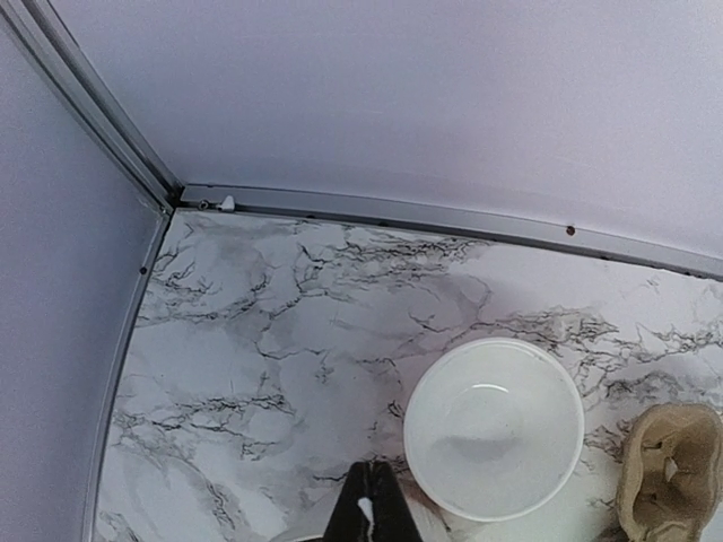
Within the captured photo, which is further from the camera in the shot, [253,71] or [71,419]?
[71,419]

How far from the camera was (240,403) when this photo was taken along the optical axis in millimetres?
284

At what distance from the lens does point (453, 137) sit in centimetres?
26.9

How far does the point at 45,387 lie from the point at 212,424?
17.1cm

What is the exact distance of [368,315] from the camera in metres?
0.305

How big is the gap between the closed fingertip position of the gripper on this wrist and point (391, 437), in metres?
0.187

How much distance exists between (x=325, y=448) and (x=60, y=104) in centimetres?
37.0

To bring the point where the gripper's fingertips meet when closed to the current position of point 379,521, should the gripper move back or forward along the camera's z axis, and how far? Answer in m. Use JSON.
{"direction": "back", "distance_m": 0.027}

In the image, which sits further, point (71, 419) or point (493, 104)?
point (71, 419)

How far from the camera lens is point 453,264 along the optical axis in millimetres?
317

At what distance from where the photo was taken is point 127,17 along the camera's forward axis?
0.190 m

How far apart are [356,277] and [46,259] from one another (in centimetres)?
28.1

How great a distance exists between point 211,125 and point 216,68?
0.070 m

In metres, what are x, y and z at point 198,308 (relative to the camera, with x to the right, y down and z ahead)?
(-0.153, 0.027, 0.319)

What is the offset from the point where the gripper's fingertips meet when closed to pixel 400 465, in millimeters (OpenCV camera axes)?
(23, 85, 166)

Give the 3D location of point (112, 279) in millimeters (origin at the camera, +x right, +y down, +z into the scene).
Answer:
(-271, 1, 342)

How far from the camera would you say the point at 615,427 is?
251 mm

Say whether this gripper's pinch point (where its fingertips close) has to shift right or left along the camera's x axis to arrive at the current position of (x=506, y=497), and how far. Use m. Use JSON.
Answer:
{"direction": "right", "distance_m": 0.087}

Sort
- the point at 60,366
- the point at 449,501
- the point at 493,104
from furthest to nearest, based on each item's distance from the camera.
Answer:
the point at 60,366 → the point at 493,104 → the point at 449,501

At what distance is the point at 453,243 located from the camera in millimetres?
325

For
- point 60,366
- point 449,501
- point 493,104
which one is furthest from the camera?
point 60,366

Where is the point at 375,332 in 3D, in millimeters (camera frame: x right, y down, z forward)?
(6, 43, 299)

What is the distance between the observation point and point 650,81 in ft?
0.567

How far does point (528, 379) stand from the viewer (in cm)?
23.5

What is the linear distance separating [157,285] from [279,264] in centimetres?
12.7

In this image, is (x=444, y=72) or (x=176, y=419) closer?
(x=444, y=72)

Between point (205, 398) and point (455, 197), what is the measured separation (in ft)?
0.923
